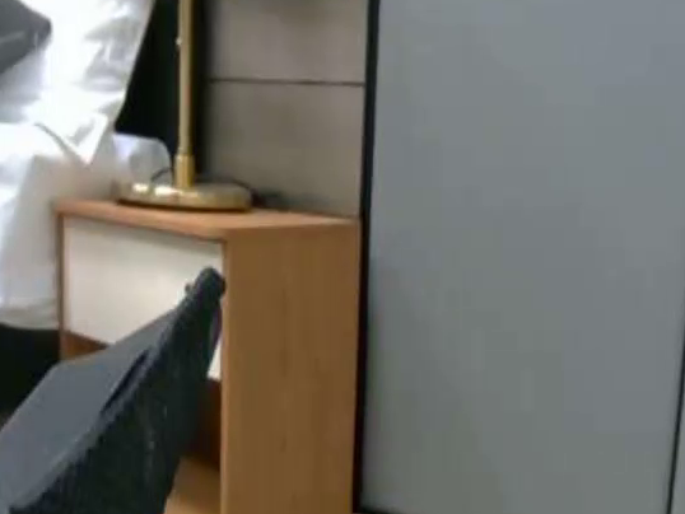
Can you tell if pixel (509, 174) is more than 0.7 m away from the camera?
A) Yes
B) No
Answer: A
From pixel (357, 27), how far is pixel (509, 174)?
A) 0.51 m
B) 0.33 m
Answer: B
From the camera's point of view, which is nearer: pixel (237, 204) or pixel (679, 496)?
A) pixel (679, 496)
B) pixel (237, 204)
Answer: A
